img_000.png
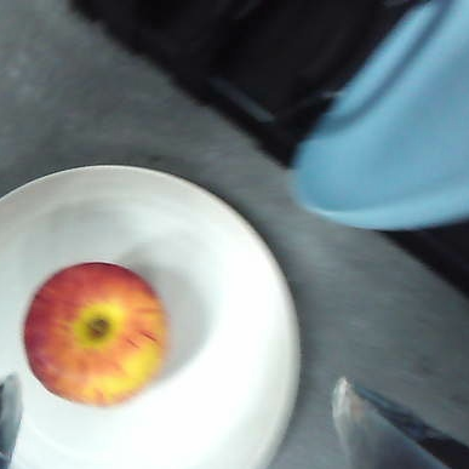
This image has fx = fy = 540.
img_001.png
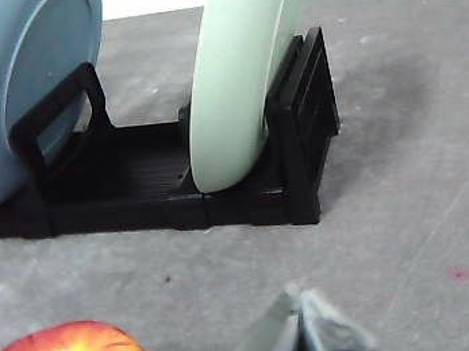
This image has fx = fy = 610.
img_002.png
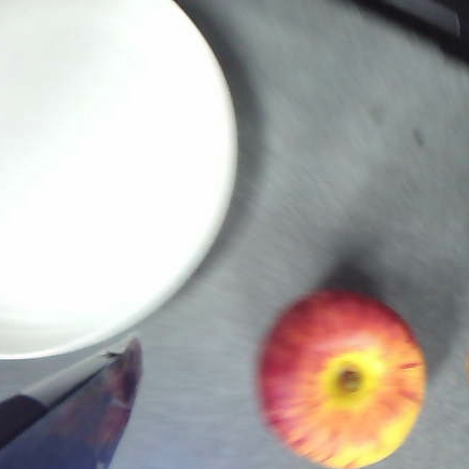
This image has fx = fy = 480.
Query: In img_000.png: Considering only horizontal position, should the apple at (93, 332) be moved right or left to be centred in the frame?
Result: Right
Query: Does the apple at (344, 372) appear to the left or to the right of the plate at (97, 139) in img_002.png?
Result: Right
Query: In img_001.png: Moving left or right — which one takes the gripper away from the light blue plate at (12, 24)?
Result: Right
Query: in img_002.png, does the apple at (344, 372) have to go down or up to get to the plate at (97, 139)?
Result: Up
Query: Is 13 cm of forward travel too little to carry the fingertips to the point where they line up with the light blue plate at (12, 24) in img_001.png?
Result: Yes
